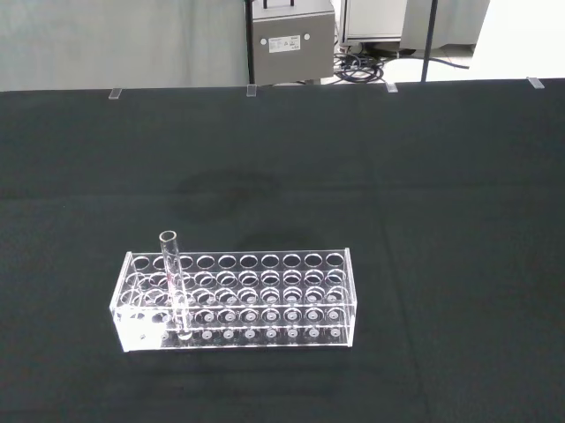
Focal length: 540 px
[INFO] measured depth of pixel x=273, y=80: 213.9 centimetres.
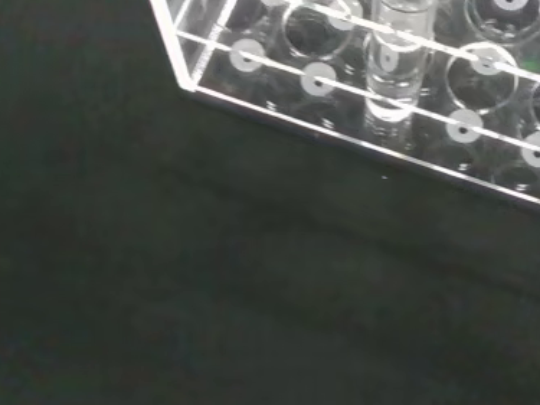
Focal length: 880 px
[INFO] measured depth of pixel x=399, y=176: 26.6 centimetres.
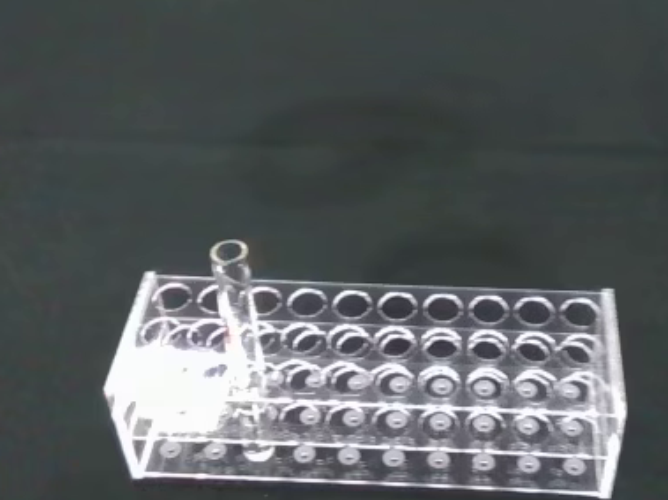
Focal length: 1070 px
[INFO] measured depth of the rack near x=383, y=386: 55.8 centimetres.
